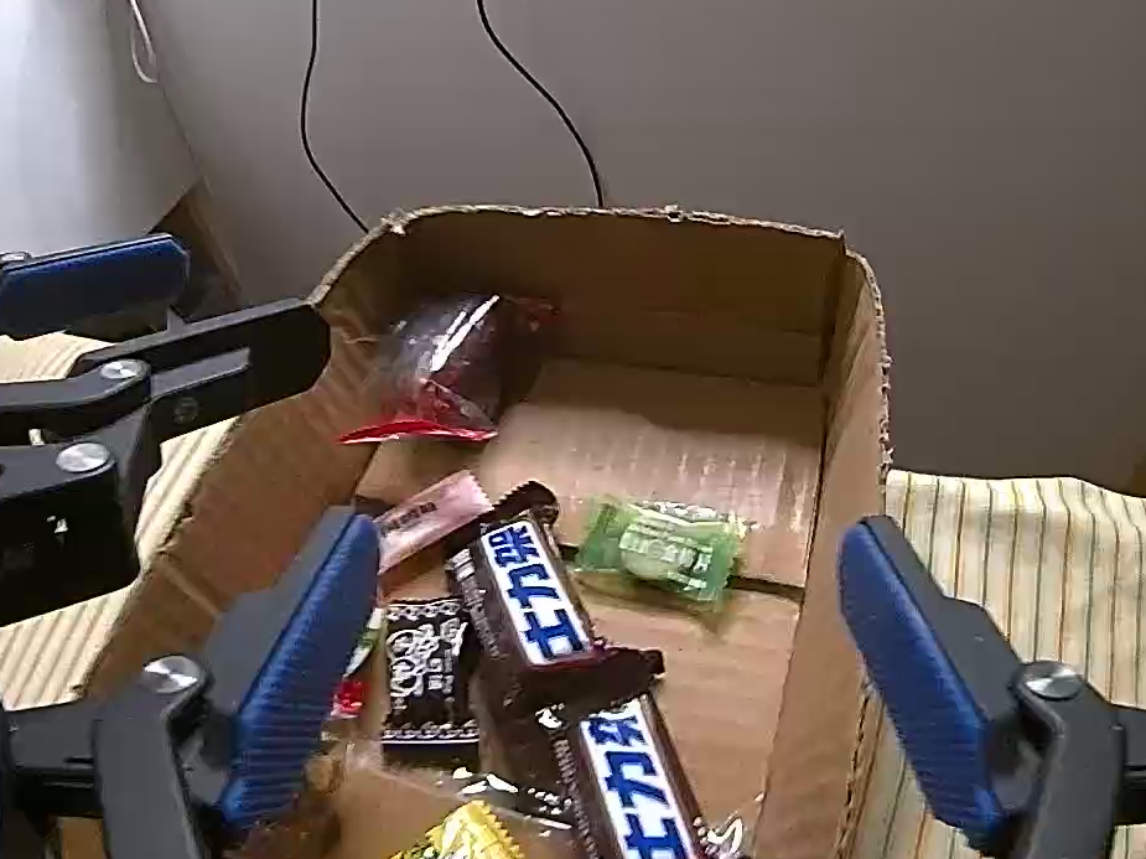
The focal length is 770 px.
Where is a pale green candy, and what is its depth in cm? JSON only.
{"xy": [662, 547], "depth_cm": 21.8}
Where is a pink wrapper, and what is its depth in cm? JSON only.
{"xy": [433, 516], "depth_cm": 23.5}
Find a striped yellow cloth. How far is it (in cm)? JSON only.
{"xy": [1095, 596], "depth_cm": 18.9}
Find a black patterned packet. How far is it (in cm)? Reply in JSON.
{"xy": [426, 677], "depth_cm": 19.3}
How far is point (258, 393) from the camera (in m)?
0.133
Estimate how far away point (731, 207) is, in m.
0.543
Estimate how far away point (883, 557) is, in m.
0.098
